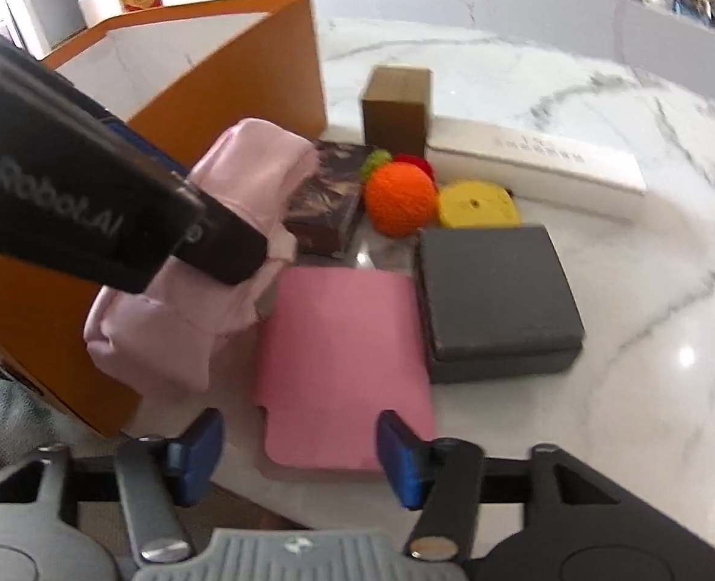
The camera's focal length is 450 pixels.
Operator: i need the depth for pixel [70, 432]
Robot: Approx. 22.8 centimetres
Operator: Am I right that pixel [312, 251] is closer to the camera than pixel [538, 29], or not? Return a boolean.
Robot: True
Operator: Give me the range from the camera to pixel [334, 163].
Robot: Approx. 28.6 centimetres
